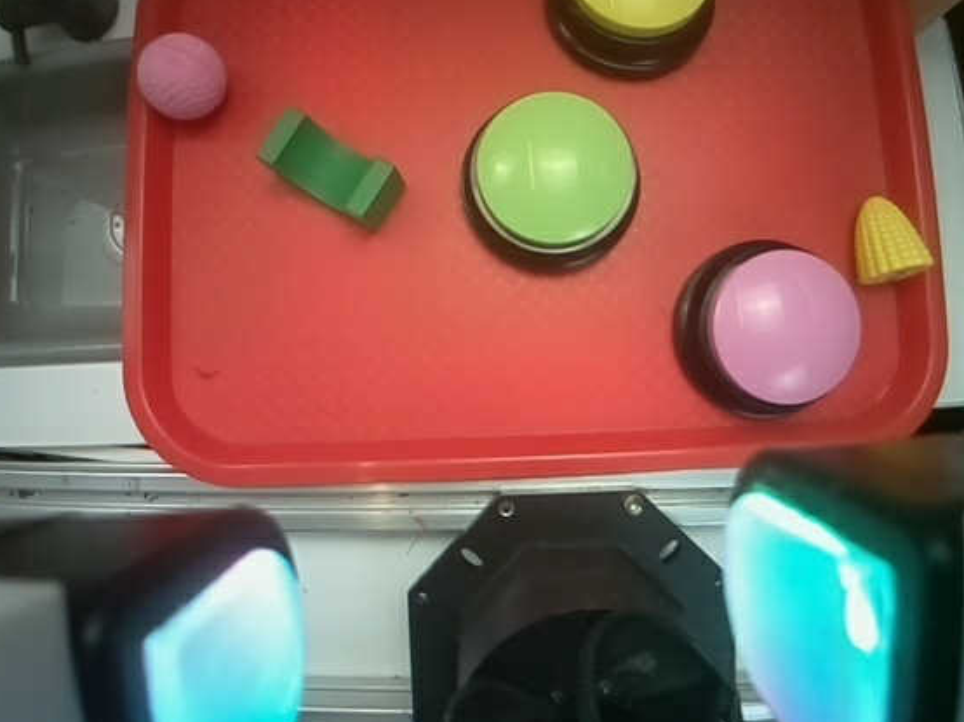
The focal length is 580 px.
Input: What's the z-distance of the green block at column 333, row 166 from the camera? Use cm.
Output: Around 27.6cm.
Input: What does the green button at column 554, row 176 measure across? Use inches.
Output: Around 3.0in.
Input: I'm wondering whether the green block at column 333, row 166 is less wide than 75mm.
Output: Yes.
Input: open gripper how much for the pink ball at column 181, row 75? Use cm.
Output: Around 4.1cm.
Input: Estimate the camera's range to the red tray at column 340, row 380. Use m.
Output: Around 0.286m.
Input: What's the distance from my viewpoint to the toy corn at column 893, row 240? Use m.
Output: Around 0.274m.
